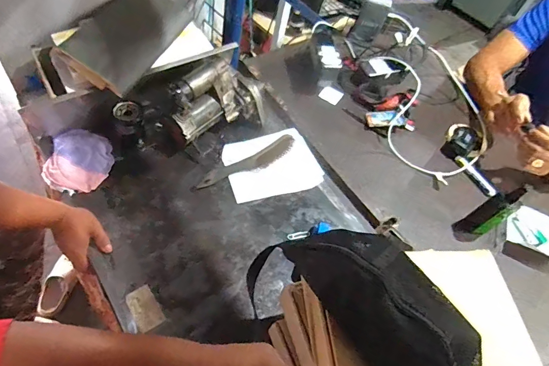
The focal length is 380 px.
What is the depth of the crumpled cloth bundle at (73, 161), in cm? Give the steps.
Endpoints: (44, 162), (114, 162)
Actual size ≈ 15.5 cm
Size in the image = 114 - 44 = 70 px
Depth = focal length * actual size / size in the image = 380 * 15.5 / 70 = 84.1 cm
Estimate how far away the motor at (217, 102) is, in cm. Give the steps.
Endpoints: (171, 117), (262, 96)
Actual size ≈ 21.0 cm
Size in the image = sqrt((262 - 171)^2 + (117 - 96)^2) = 93 px
Depth = focal length * actual size / size in the image = 380 * 21.0 / 93 = 85.8 cm
